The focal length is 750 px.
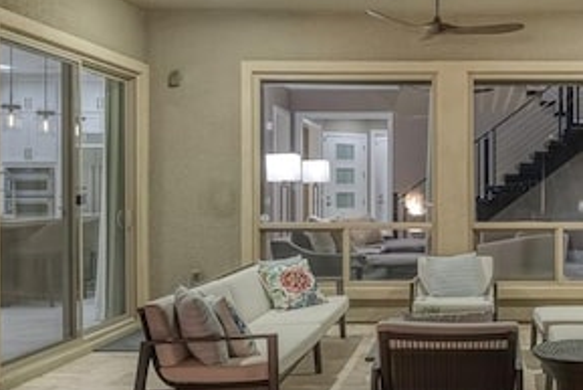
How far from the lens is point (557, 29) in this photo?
23.4ft

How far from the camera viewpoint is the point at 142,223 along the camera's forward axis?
296 inches

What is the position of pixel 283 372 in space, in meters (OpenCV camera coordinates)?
(-0.04, 1.06, 4.50)

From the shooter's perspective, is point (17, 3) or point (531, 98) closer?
point (17, 3)

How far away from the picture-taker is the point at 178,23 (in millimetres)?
7686

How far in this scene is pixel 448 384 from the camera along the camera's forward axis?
11.4 feet

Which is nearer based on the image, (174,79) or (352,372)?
(352,372)

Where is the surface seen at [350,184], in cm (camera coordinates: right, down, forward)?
(63, -11, 797)

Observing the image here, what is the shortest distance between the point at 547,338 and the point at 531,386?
0.38 metres

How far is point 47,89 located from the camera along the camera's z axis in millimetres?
6127

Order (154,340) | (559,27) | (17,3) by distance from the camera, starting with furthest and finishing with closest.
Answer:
(559,27) > (17,3) > (154,340)

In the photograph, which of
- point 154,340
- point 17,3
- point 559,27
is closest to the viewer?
point 154,340

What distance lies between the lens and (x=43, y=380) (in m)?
5.69

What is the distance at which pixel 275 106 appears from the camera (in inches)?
312

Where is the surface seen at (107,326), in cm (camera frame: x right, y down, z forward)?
(-165, 120, 706)

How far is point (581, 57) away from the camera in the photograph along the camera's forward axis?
7090 millimetres

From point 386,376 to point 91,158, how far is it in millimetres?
4141

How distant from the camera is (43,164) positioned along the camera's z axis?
6.14 metres

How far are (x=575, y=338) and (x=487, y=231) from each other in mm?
2895

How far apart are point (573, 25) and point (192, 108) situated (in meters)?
3.88

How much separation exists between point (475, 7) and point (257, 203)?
2.86 m

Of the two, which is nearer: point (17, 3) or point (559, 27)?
point (17, 3)

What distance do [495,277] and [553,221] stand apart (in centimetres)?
89
